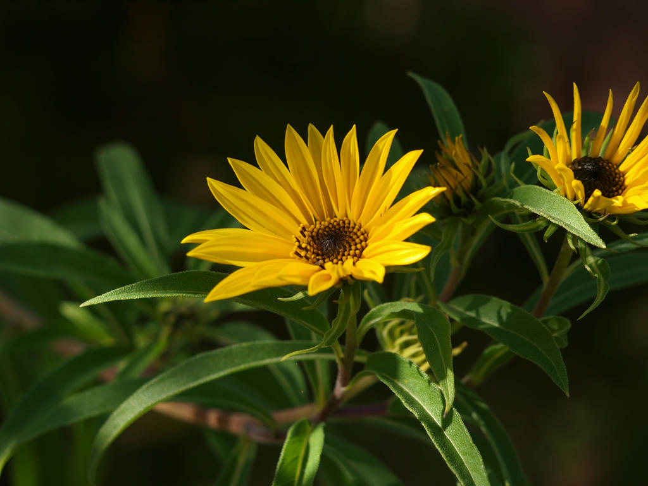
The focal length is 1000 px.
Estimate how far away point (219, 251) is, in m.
0.23
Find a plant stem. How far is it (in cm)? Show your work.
Location: (554, 279)
Edges: (537, 317), (567, 235)
Size in pixels = √((567 - 537)² + (317 - 235)²) = 87 px
Real size ≈ 2.4 cm
Depth = focal length × real size / size in pixels = 1000 × 2.4 / 87 = 27.6 cm
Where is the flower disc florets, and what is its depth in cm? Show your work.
Location: (330, 242)
Edges: (295, 245), (368, 237)
Size in pixels = √((368 - 295)² + (245 - 237)²) = 73 px
Real size ≈ 1.8 cm
Depth = focal length × real size / size in pixels = 1000 × 1.8 / 73 = 24.7 cm
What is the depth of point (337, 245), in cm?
24.8
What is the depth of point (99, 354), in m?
0.36
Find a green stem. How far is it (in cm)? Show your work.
Location: (345, 359)
Edges: (324, 420), (359, 284)
Size in pixels = √((359 - 324)² + (420 - 284)²) = 140 px
Real size ≈ 3.8 cm
Depth = focal length × real size / size in pixels = 1000 × 3.8 / 140 = 27.1 cm
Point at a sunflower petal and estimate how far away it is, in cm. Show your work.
Location: (263, 278)
Edges: (205, 299), (317, 266)
Size in pixels = √((317 - 205)² + (299 - 266)²) = 117 px
Real size ≈ 2.6 cm
Depth = focal length × real size / size in pixels = 1000 × 2.6 / 117 = 22.2 cm
